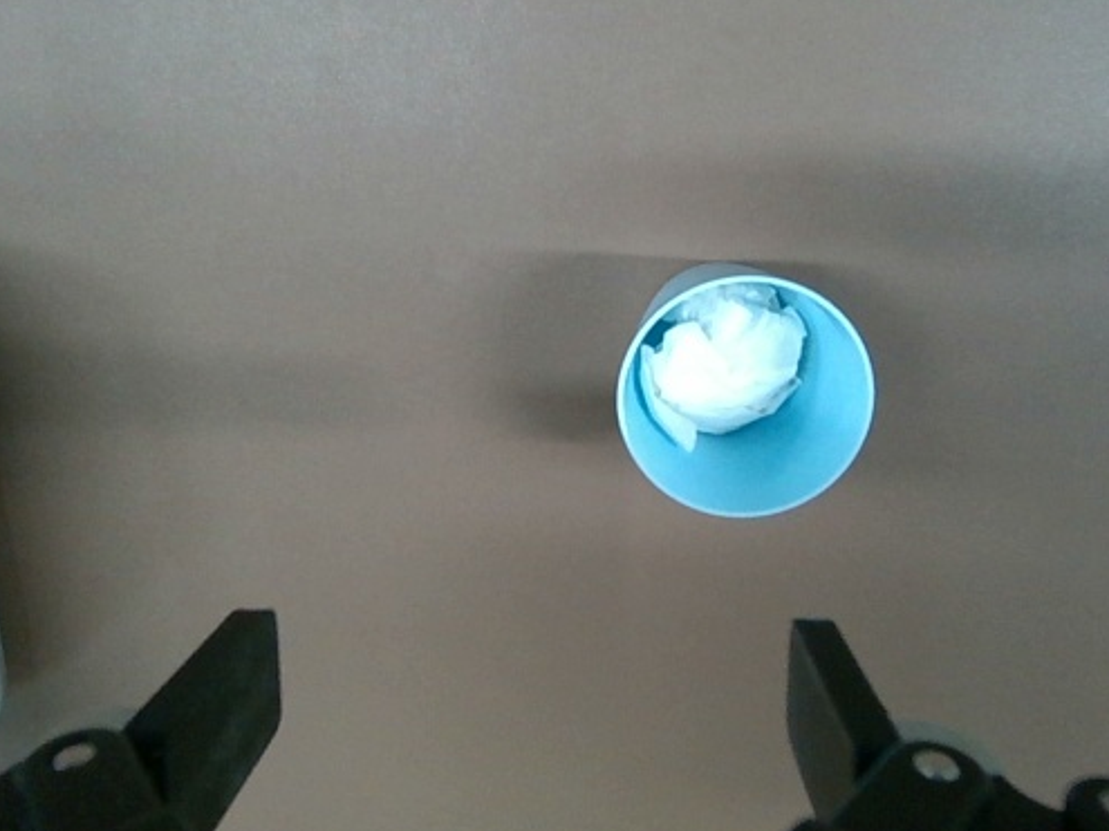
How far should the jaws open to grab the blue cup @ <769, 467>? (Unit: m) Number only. 0.080
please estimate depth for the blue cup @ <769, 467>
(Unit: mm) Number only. 290
